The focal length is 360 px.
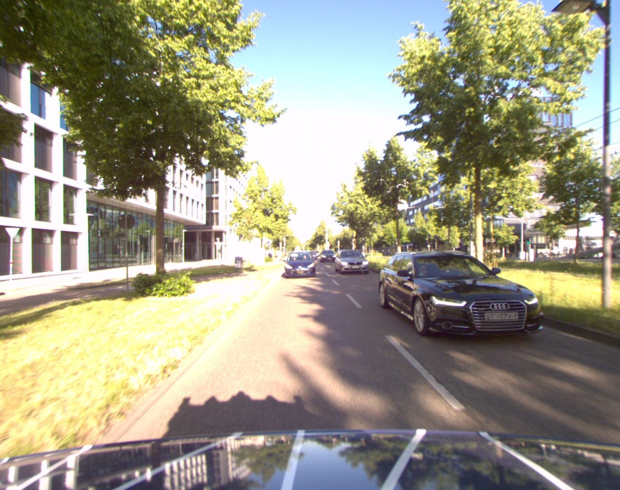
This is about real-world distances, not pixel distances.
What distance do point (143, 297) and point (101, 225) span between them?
26953mm

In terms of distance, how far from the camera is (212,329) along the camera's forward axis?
7239 mm

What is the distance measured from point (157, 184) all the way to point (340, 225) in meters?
30.1

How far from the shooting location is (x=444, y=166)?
48.1 ft

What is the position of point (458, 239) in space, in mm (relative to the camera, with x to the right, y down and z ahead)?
(28192, -960, 68695)

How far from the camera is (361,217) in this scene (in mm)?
31406

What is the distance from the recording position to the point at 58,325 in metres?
7.66

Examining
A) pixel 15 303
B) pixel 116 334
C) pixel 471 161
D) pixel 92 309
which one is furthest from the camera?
pixel 15 303

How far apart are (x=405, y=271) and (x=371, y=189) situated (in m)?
14.1

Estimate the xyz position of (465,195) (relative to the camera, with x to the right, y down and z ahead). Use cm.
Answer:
(1750, -556, 4066)

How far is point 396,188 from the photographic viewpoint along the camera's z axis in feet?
69.7

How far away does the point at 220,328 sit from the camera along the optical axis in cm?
740

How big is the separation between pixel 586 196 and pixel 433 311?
20996 millimetres

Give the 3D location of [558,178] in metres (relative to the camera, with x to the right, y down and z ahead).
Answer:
(15.59, -4.17, 22.83)

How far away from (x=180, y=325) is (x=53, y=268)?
2257cm

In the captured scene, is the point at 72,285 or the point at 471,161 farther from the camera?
the point at 72,285

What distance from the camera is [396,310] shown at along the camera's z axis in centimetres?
759

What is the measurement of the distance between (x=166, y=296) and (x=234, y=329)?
4.70 metres

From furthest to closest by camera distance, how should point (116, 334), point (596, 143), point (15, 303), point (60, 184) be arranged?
1. point (60, 184)
2. point (596, 143)
3. point (15, 303)
4. point (116, 334)

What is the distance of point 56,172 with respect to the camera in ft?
80.6

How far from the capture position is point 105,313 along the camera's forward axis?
8.98 meters

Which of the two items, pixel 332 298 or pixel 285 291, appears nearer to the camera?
pixel 332 298

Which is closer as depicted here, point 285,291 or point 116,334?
point 116,334
